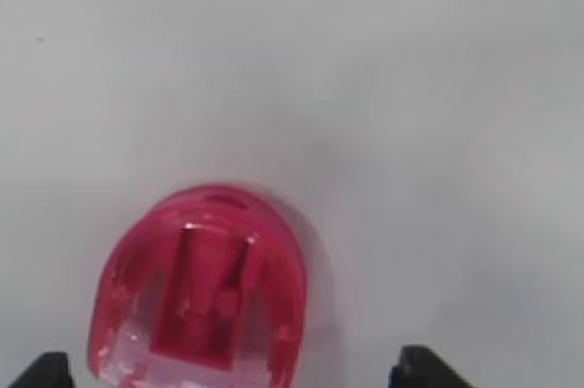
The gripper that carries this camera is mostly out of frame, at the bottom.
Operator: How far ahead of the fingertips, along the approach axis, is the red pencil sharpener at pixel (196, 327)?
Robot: That'd be 1.4 cm.
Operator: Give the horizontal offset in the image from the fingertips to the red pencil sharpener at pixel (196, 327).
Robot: Around 0.5 cm left.
